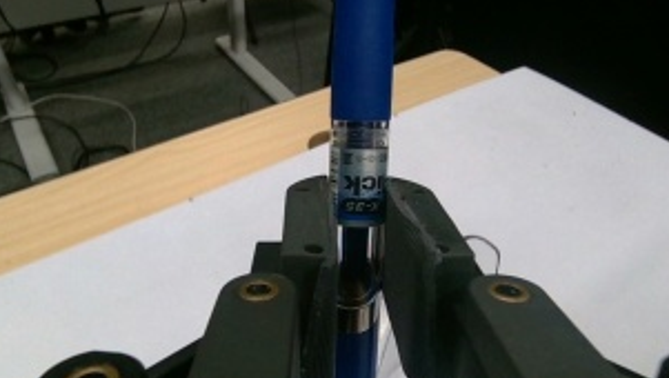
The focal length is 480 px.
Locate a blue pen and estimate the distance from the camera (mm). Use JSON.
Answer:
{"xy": [363, 83], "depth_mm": 102}

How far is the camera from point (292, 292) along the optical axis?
73 mm

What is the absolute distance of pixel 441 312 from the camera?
3.24 inches

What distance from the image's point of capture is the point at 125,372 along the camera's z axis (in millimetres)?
60

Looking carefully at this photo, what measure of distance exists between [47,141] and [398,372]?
1.455 meters

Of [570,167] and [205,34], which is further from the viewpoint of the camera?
[205,34]

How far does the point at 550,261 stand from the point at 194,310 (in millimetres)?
238

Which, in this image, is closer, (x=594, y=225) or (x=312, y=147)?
(x=594, y=225)

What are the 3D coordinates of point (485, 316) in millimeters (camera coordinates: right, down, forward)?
(22, 18, 69)

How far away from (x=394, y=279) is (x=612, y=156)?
1.335ft

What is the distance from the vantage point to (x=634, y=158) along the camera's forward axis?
0.428 meters

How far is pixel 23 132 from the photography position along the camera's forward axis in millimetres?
1369

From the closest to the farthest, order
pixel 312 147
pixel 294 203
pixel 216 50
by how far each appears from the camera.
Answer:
pixel 294 203 → pixel 312 147 → pixel 216 50

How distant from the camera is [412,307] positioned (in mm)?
85

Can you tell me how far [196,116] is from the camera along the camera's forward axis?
1545mm

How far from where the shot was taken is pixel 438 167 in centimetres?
39.8

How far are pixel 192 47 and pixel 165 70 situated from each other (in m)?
0.184

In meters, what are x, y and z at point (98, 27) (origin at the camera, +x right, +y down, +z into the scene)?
(-0.942, -0.643, 1.933)
